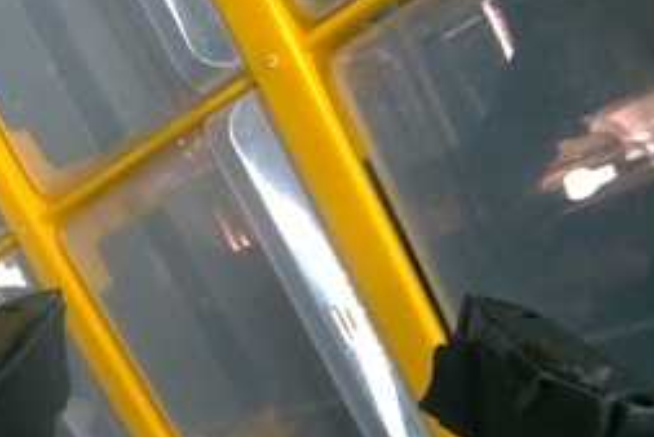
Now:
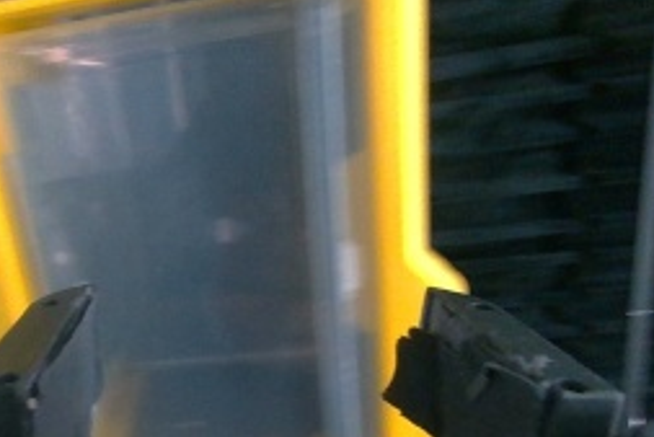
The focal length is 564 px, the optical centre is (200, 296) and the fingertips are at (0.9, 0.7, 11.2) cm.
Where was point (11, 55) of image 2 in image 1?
[357, 59]
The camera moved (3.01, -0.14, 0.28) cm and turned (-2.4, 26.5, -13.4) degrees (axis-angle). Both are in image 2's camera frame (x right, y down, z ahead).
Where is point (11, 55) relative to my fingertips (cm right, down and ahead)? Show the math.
In image 1: (357, 59)
Lens distortion: small
Corrected for the turn = (357, 59) rotated by (2.4, -26.5, 13.4) degrees = (146, 53)
Shift in x = 146 − 11 = 135 px
Pixels from centre = 146 − 200 = -54 px
Depth = (focal length × move right − pixels from centre × move ahead) / shift = (564 × 3.01 − (-54) × 0.28) / 135 = (1697.64 − (-15.12)) / 135 = 1712.76 / 135 = 12.7 cm
Right of the camera = (x − centre x) × depth / focal length = (11 − 200) × 12.7 / 564 = -4.3 cm
Down from the camera = (y − centre y) × depth / focal length = (55 − 296) × 12.7 / 564 = -5.4 cm
Offset = (right, down, depth) − fingertips = (-4.3, -5.4, 12.7) − (0.9, 0.7, 11.2) = (-5.2, -6.1, 1.5) cm
Is that point where the fingertips would close? no
